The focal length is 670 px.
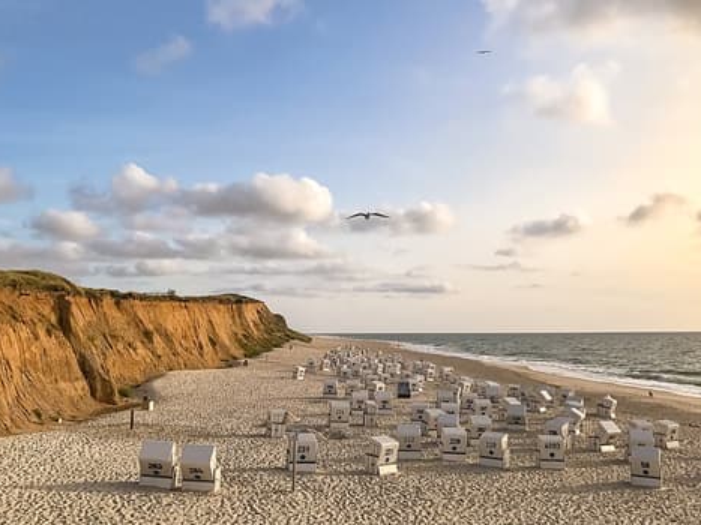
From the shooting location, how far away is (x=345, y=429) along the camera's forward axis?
1039 inches

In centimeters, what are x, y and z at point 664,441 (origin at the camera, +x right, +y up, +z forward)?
(1108, -635, 2425)

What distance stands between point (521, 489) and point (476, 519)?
3319 millimetres

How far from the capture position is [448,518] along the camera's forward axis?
15.3m

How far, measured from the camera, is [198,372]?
47239 millimetres

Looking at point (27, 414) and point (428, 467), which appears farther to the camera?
point (27, 414)

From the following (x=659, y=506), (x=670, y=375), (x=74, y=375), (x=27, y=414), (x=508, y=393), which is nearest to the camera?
(x=659, y=506)

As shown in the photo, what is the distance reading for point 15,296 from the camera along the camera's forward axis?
29962mm

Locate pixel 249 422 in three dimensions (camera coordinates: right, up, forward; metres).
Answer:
(-4.17, -6.62, 27.82)

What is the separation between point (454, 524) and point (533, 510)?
8.00ft

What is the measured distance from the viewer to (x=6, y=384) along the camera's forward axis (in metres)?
24.7

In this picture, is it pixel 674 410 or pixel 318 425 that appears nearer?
pixel 318 425

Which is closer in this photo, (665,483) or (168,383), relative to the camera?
(665,483)

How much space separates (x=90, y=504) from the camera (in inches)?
603

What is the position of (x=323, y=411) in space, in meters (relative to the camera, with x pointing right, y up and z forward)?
(-1.28, -7.06, 31.85)

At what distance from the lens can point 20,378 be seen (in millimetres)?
25861

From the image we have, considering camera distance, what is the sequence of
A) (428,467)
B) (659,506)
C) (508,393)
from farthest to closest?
1. (508,393)
2. (428,467)
3. (659,506)

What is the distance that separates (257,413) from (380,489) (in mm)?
13769

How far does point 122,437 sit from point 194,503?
29.1 feet

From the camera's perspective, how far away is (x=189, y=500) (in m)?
16.0

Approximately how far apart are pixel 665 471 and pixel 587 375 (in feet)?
152

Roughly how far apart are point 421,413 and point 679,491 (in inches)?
419

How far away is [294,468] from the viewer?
58.4 ft
